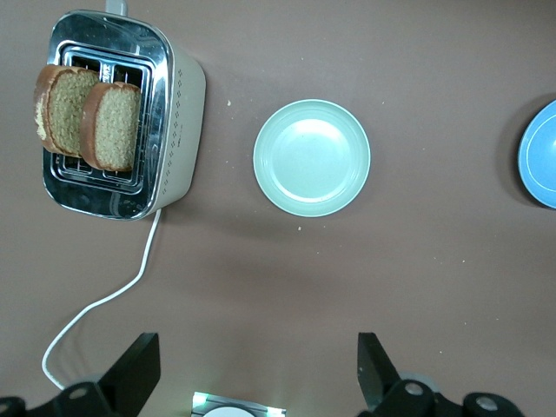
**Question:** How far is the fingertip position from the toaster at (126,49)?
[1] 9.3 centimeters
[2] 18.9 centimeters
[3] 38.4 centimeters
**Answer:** 3

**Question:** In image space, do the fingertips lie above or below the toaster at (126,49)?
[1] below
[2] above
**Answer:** 1

